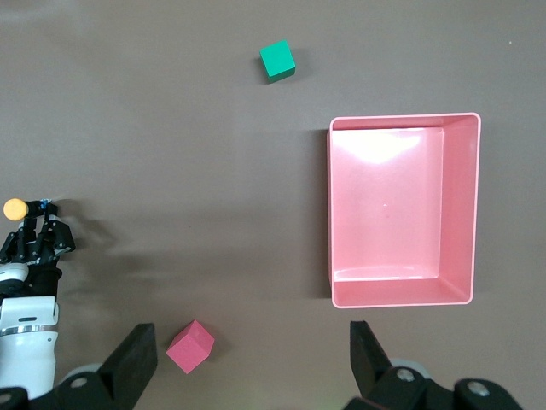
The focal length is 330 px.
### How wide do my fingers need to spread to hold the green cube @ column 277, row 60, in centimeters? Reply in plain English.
The breadth of the green cube @ column 277, row 60 is about 5.2 cm.

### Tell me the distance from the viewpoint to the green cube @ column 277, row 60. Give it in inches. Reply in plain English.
The camera is separated from the green cube @ column 277, row 60 by 22.3 in.

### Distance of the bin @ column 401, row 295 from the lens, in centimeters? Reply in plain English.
The bin @ column 401, row 295 lies at roughly 60.1 cm from the camera.

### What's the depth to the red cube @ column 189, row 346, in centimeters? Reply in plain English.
In camera coordinates, the red cube @ column 189, row 346 has a depth of 62.1 cm.

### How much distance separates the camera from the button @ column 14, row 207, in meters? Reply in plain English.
Looking through the camera, the button @ column 14, row 207 is about 0.570 m away.

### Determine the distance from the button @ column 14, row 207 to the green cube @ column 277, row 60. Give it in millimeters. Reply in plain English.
Between the button @ column 14, row 207 and the green cube @ column 277, row 60, the distance is 524 mm.

